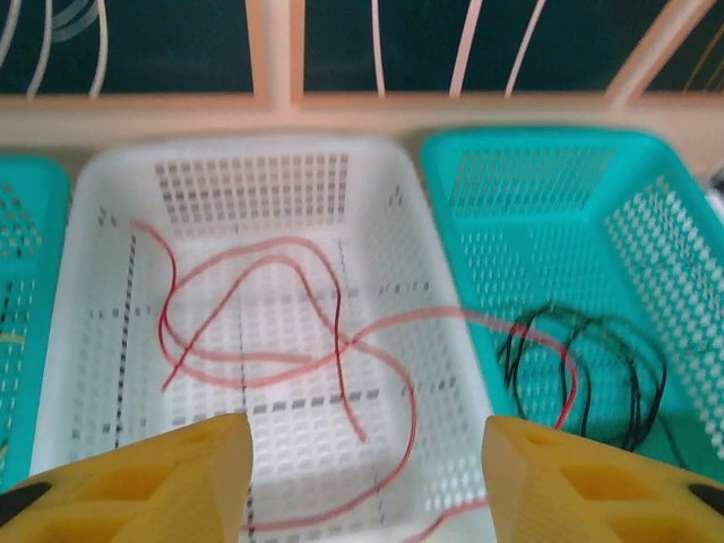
### How much lateral travel brings the tool tip in line with the white basket at pixel column 345, row 192?
left 0.7 inches

### The teal basket at pixel column 34, row 183: nearer than 6.3 inches to the end effector's fingertips?
(A) No
(B) Yes
(A) No

### How much reach is still needed along the approach axis to get level with the white basket at pixel column 345, row 192?
(A) 9.0 inches
(B) 13.7 inches
(C) 5.9 inches
(D) 20.8 inches
(B) 13.7 inches

